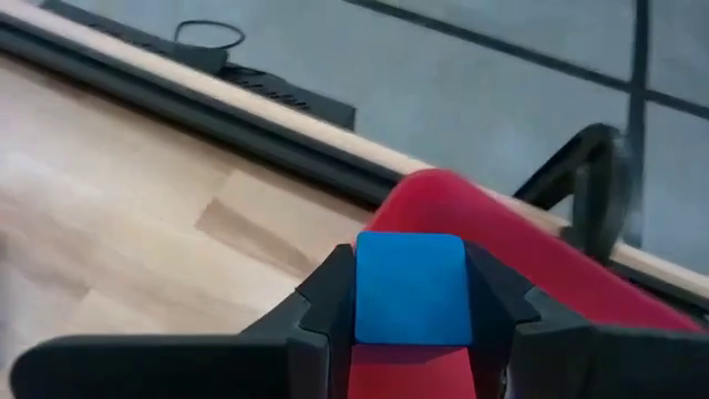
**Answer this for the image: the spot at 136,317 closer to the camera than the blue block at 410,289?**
No.

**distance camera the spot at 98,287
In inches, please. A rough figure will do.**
7 inches.

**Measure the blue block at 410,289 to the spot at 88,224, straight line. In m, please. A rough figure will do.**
0.19 metres.

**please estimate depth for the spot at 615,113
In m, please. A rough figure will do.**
1.47 metres.

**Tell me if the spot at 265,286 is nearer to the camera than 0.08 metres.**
No.

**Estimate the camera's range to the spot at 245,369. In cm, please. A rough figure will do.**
4 centimetres.

